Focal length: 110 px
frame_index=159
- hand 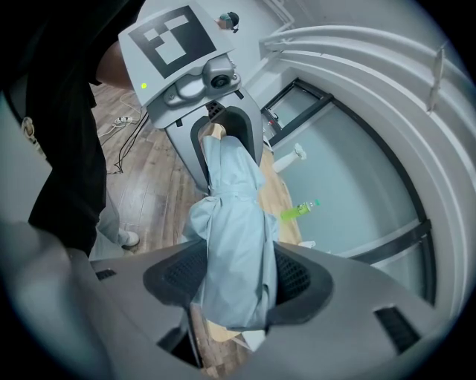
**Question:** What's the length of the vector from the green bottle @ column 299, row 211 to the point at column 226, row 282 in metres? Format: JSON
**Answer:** {"result_m": 0.618}

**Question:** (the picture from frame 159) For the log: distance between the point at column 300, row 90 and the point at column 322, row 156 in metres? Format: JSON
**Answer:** {"result_m": 1.330}

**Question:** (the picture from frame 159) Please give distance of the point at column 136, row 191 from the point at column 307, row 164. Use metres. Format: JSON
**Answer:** {"result_m": 1.742}

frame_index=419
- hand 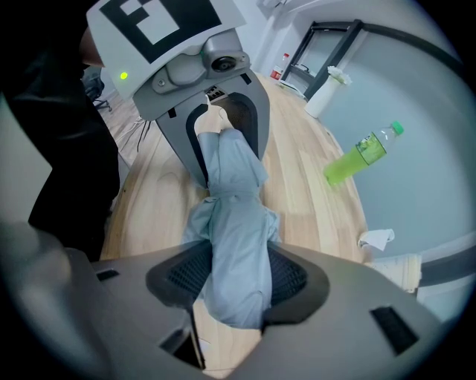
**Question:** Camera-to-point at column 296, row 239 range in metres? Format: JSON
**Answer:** {"result_m": 0.179}

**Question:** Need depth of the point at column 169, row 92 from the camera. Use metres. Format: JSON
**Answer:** {"result_m": 0.066}

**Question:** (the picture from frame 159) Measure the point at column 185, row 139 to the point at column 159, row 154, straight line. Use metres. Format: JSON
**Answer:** {"result_m": 1.243}

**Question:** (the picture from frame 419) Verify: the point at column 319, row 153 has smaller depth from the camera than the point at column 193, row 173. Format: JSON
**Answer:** {"result": false}

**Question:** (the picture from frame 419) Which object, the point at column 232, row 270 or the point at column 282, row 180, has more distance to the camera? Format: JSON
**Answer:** {"result": "point at column 282, row 180"}

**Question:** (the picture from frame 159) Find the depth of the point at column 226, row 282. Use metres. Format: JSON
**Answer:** {"result_m": 0.067}

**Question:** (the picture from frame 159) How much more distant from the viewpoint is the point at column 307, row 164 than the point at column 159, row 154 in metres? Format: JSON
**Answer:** {"result_m": 0.177}

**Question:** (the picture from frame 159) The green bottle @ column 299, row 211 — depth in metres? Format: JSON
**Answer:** {"result_m": 0.576}

